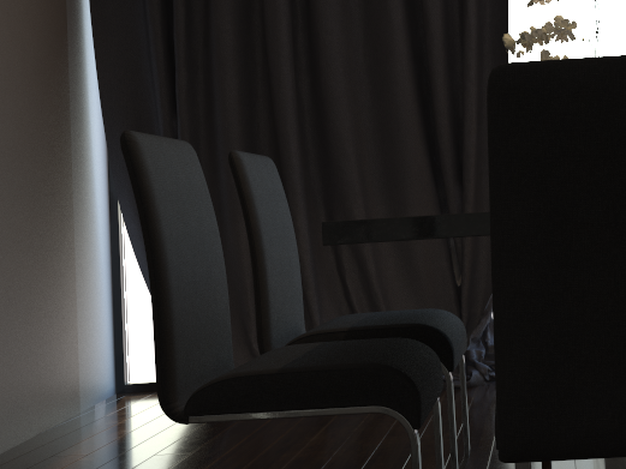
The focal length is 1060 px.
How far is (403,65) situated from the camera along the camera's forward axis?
5001 millimetres

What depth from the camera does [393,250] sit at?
509 centimetres

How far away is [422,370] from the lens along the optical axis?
217 centimetres

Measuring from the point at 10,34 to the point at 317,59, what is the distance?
1.37 meters

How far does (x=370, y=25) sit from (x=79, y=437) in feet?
7.25

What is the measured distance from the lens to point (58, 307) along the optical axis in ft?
15.6

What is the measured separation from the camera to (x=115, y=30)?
5.26 meters

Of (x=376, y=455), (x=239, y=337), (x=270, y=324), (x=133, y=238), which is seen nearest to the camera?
(x=270, y=324)

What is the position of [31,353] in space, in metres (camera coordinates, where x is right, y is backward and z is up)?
(-1.07, -4.48, -0.45)

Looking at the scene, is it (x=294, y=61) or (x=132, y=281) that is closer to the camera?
(x=294, y=61)

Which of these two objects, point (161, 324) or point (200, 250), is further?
point (200, 250)

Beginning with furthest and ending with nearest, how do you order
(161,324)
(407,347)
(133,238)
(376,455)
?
1. (133,238)
2. (376,455)
3. (407,347)
4. (161,324)

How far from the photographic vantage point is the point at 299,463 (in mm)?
3512

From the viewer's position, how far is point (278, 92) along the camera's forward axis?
196 inches

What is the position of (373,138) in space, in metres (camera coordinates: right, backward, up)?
(0.28, -5.10, 0.46)

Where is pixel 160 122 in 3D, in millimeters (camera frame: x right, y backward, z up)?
(-701, -5153, 529)

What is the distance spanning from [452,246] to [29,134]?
1959mm

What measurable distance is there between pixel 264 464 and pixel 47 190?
1740mm

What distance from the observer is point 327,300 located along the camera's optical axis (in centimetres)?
502

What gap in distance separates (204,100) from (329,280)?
104 cm

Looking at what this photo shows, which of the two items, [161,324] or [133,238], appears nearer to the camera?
[161,324]

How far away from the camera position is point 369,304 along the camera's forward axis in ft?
16.5

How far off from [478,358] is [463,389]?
179 cm
